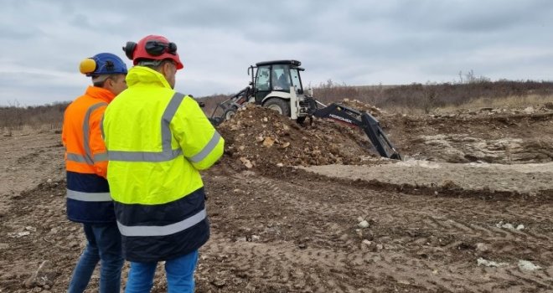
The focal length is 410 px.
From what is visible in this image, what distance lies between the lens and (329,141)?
1178 centimetres

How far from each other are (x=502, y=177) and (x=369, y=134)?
12.9 ft

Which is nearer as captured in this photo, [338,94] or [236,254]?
[236,254]

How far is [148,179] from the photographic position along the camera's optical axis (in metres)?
2.07

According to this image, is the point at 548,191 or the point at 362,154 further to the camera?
the point at 362,154

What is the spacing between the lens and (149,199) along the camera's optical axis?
2.09 metres

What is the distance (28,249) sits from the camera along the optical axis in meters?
4.70

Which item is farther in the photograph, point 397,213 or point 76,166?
point 397,213

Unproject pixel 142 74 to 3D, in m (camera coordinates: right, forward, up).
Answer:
(-0.69, 2.13, 0.38)

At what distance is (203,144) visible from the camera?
6.95 ft

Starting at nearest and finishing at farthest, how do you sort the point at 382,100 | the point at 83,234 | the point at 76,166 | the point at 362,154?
the point at 76,166 < the point at 83,234 < the point at 362,154 < the point at 382,100

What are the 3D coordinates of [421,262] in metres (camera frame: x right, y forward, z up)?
(1.43, 4.05, -1.15)

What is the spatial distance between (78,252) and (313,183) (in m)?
4.30

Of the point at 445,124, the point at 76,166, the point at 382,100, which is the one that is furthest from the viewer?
the point at 382,100

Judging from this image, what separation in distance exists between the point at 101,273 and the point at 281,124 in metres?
8.42

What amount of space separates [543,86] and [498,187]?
33.5m

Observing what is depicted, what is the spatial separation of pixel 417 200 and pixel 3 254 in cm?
558

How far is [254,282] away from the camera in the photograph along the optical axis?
3.62 meters

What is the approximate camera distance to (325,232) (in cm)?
498

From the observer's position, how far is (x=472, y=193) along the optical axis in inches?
262

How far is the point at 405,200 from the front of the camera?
642 centimetres

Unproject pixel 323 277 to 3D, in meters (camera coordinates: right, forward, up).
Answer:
(0.43, 3.73, -1.19)

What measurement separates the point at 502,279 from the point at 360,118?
25.5 ft
